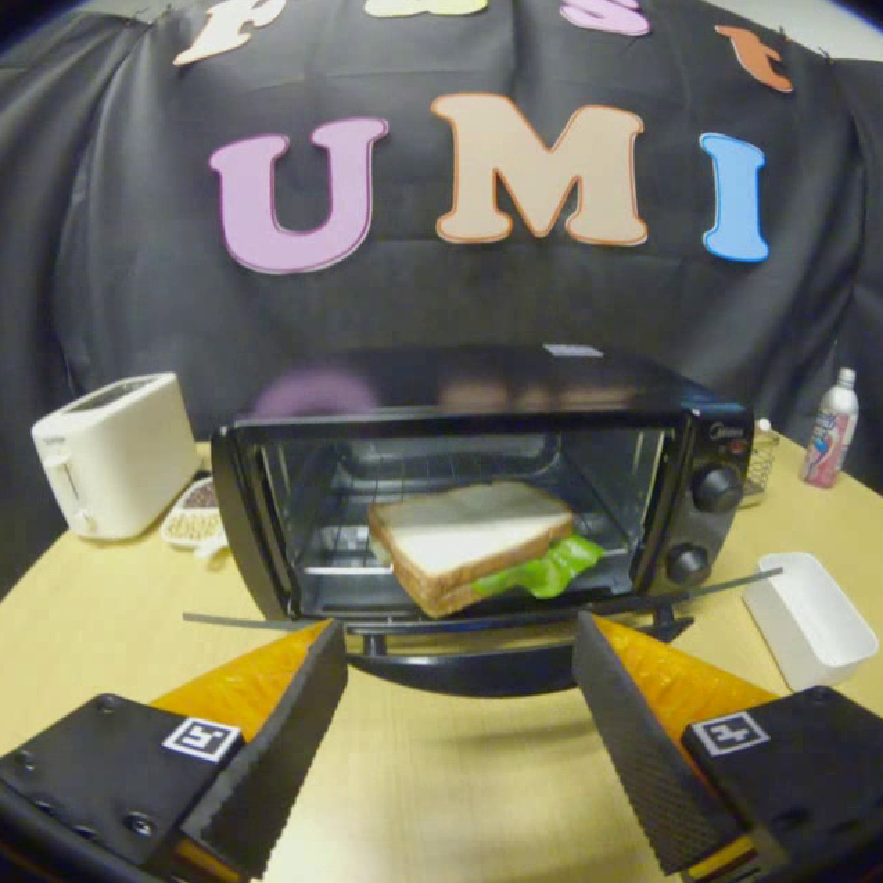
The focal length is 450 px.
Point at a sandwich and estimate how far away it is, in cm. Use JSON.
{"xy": [480, 539], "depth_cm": 26.6}
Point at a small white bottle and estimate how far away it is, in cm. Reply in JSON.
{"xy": [837, 415], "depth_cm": 47.6}
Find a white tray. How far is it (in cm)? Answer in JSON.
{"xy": [794, 627], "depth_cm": 24.1}
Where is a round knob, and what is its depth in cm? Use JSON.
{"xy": [689, 564], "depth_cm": 28.8}
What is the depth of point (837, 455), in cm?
49.2
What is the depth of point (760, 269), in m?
0.681
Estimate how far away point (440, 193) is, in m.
0.573
